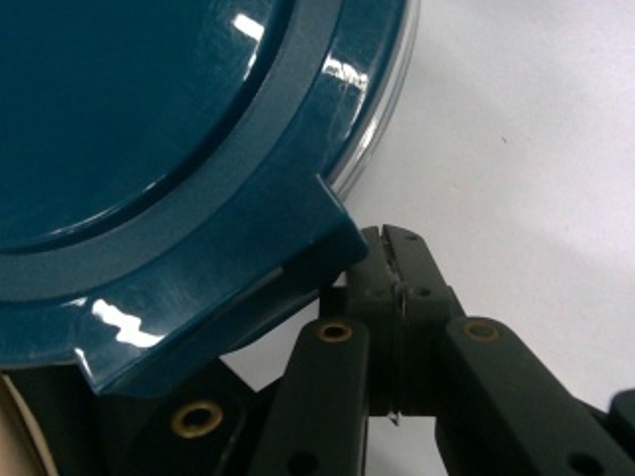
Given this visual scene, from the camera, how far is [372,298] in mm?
80

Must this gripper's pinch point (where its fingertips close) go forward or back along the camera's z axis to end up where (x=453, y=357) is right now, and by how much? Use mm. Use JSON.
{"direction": "back", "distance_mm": 44}

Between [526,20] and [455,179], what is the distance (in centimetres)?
5.5

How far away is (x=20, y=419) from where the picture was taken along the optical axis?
6.44 inches

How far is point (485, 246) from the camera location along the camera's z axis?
0.129 meters

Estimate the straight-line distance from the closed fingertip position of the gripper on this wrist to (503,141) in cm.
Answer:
6.0

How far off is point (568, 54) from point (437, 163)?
0.170ft

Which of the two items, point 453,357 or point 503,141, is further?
point 503,141

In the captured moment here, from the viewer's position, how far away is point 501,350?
0.066m

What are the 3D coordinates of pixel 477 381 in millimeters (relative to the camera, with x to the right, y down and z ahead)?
(23, 20, 60)

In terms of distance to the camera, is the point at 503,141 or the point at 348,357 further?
the point at 503,141

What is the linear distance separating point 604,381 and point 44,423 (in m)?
0.187

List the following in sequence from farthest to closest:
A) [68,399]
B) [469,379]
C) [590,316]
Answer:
1. [68,399]
2. [590,316]
3. [469,379]

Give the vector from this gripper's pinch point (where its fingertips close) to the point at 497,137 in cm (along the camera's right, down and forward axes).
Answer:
(4.0, -4.0, 1.9)

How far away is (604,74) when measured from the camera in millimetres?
124

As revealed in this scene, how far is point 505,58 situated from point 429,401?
11.0 centimetres

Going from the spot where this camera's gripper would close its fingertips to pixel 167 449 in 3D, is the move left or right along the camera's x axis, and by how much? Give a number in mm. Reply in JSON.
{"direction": "left", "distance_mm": 34}

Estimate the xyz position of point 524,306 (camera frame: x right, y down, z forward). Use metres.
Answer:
(0.062, 0.020, 0.124)

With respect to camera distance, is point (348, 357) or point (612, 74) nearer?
point (348, 357)

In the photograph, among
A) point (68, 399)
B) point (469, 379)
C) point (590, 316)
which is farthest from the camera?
point (68, 399)

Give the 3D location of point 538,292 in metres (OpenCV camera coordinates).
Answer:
(0.066, 0.016, 0.124)

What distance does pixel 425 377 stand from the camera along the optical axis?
0.252 ft

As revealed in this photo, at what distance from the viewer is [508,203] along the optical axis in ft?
0.420

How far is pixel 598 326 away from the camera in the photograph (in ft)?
0.390

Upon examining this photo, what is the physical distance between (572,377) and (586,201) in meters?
0.052

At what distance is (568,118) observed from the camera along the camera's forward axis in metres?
0.126

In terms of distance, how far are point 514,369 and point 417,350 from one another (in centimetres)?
1.9
